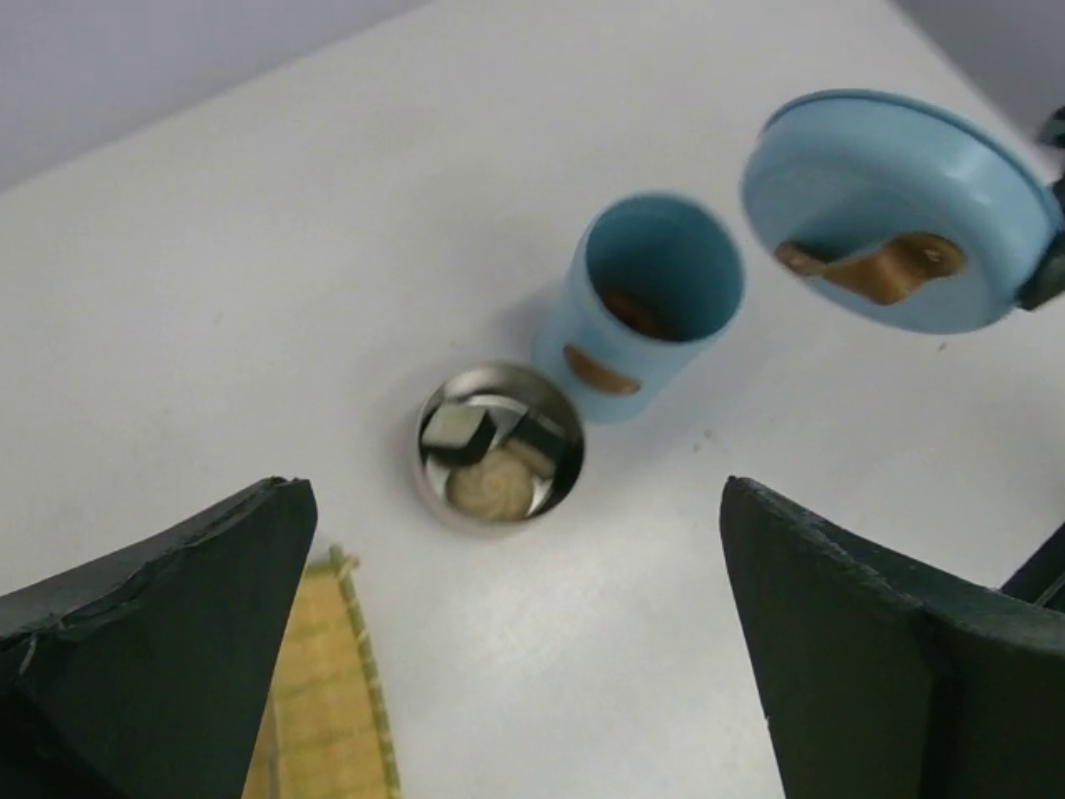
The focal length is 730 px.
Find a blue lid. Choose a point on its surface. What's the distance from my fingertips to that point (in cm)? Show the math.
Where the fingertips would meet: pixel (508, 497), depth ≈ 14.9 cm
Blue lid: pixel (872, 173), depth ≈ 22.3 cm
Forward = object depth − fingertip depth = 22.3 − 14.9 = 7.4 cm
Right of the fingertips ≈ 11.2 cm
Down from the fingertips ≈ -9.1 cm
Distance = √(forward² + right² + down²) = √(7.4² + 11.2² + (-9.1)²) = 16.2 cm
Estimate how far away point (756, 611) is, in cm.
12.6
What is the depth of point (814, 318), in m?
0.620
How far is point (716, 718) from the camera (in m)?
0.507
